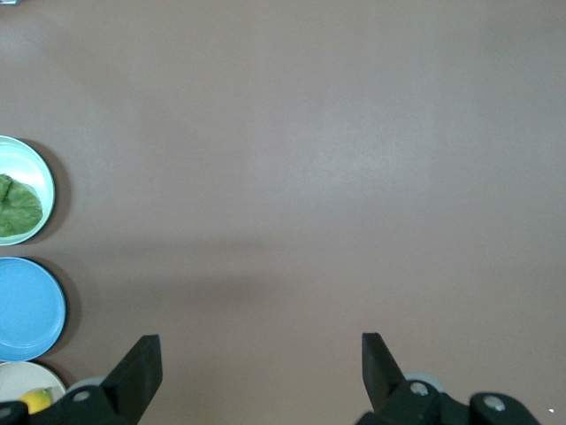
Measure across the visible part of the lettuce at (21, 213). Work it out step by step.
Real span ≈ 9.2 cm
Edge pixels: (21, 183), (21, 234)
Span in pixels = 234 - 183 = 51 px
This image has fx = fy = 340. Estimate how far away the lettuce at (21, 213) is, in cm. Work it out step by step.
Depth = focal length · real span / span in pixels = 340 · 9.2 / 51 = 61.3 cm
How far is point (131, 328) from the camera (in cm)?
65.8
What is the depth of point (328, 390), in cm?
65.4
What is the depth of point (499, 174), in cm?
62.1
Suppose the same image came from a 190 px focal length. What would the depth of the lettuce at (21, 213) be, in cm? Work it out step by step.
Depth = focal length · real span / span in pixels = 190 · 9.2 / 51 = 34.3 cm
